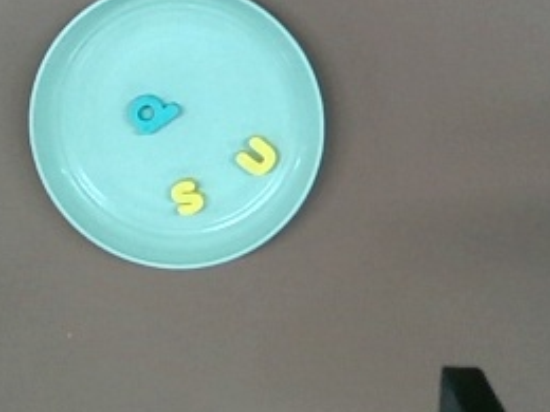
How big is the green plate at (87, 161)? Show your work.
Real span ≈ 20.1 cm
Edge pixels: (72, 20), (281, 229)
Span in the image = sqrt((281 - 72)^2 + (229 - 20)^2) = 296 px
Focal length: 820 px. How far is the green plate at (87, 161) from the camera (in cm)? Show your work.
Distance from the camera = focal length * real span / span in the image = 820 * 20.1 / 296 = 55.7 cm
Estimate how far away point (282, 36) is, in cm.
54.3
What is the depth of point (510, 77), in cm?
56.7
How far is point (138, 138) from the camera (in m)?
0.572
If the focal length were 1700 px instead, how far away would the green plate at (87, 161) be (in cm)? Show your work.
Distance from the camera = focal length * real span / span in the image = 1700 * 20.1 / 296 = 115.4 cm
